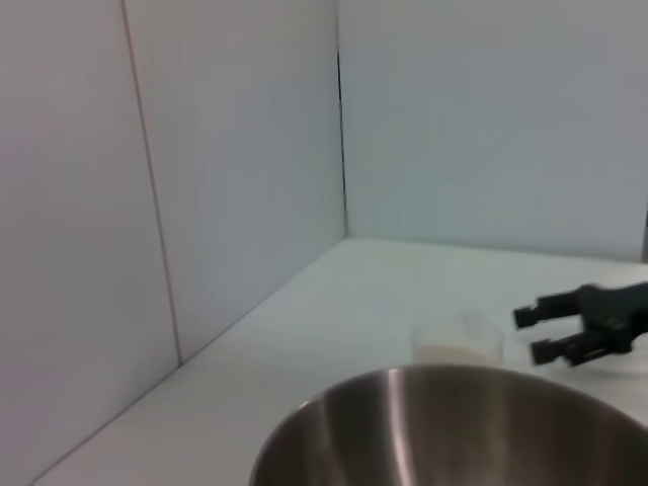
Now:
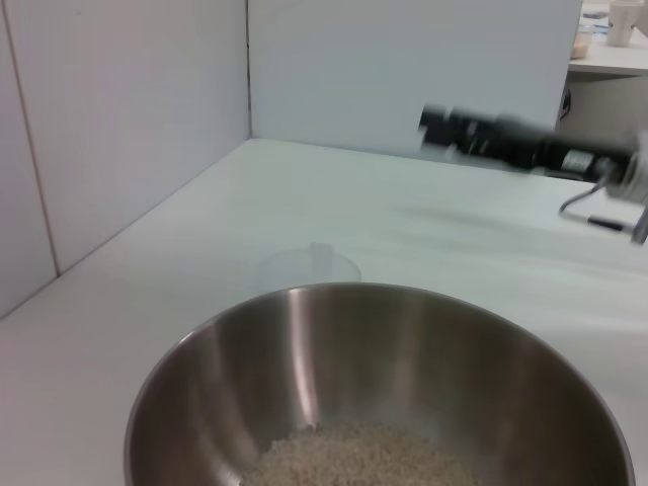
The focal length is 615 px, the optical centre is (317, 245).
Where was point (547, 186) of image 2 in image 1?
[642, 276]
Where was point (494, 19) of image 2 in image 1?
[575, 122]
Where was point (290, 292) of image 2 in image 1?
[389, 371]
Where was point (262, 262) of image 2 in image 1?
[361, 349]
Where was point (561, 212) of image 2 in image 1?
out of view
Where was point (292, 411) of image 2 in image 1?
[393, 484]
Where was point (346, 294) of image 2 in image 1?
[440, 373]
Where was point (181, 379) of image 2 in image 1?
[296, 444]
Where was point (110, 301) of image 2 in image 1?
[228, 383]
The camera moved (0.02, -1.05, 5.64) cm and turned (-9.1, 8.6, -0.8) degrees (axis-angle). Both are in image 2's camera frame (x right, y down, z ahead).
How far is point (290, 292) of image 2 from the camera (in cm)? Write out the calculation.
In image 1: (389, 371)
Lens distortion: small
Corrected for the turn = (389, 371) rotated by (9.1, -8.6, 0.8) degrees = (295, 271)
Parallax in y = 271 - 292 = -21 px
Pixels from centre = 271 - 245 = 26 px
Depth = (focal length × move down - pixels from centre × move ahead) / parallax = (615 × (-1.05) - 26 × 5.64) / (-21) = (-645.75 - 146.64) / (-21) = -792.39 / (-21) = 37.7 cm
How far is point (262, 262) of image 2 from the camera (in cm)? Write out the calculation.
In image 1: (361, 349)
Lens distortion: small
Corrected for the turn = (361, 349) rotated by (9.1, -8.6, 0.8) degrees = (268, 250)
Parallax in y = 250 - 262 = -12 px
Pixels from centre = 250 - 245 = 5 px
Depth = (focal length × move down - pixels from centre × move ahead) / parallax = (615 × (-1.05) - 5 × 5.64) / (-12) = (-645.75 - 28.2) / (-12) = -673.95 / (-12) = 56.2 cm
